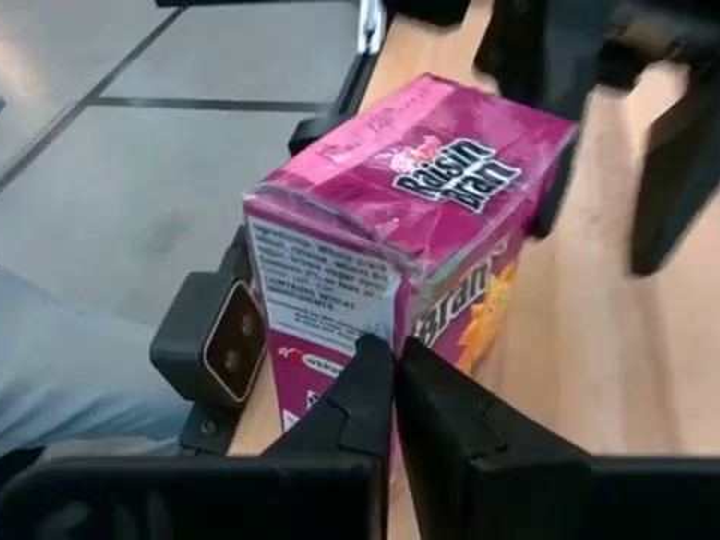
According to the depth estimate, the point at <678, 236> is 0.133 metres from the camera.
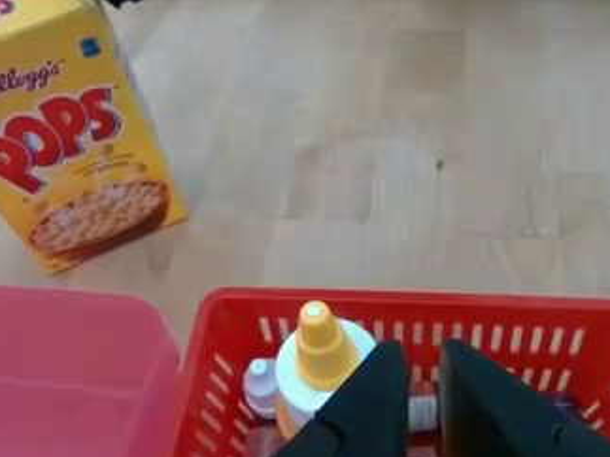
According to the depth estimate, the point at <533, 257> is 0.276 metres from the camera.
